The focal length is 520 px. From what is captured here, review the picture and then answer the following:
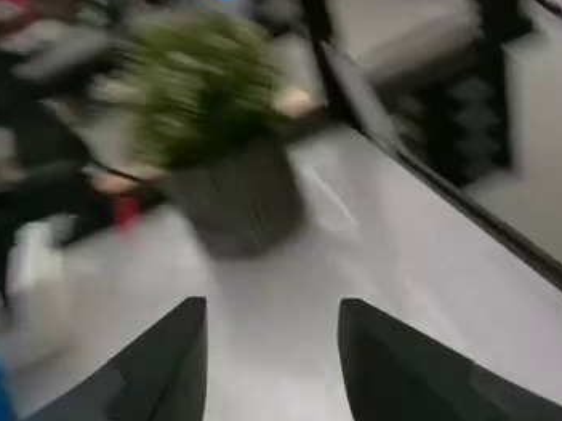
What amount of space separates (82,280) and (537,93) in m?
2.026

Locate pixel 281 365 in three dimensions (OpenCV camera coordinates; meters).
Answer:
(-0.001, 0.122, 0.404)

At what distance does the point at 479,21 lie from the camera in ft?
2.388

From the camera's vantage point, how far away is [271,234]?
1.715 ft

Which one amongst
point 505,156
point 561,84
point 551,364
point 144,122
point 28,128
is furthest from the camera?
point 561,84

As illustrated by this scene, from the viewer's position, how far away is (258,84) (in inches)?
17.86

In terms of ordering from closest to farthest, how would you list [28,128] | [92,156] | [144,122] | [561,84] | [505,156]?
[144,122] < [28,128] < [92,156] < [505,156] < [561,84]

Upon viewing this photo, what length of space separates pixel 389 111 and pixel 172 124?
1.240 feet

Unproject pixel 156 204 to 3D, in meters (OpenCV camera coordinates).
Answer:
(-0.167, -0.008, 0.677)

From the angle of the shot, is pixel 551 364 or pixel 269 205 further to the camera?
pixel 269 205

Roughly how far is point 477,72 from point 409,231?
0.342m

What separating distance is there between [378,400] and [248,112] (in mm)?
389

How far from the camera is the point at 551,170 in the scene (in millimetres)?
1716

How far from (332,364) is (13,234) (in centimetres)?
24.5

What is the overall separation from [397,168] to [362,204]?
2.60 inches

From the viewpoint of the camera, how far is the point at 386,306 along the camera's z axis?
0.424 metres

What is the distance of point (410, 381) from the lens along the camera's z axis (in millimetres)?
75

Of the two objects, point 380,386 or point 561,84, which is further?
point 561,84

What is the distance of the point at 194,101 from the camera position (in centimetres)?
43.0

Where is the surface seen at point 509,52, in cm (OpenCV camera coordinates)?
(30.1, -21.0, 72.8)

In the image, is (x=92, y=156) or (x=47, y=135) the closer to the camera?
(x=47, y=135)

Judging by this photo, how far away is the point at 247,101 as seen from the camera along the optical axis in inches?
17.66

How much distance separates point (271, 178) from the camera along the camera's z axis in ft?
1.639
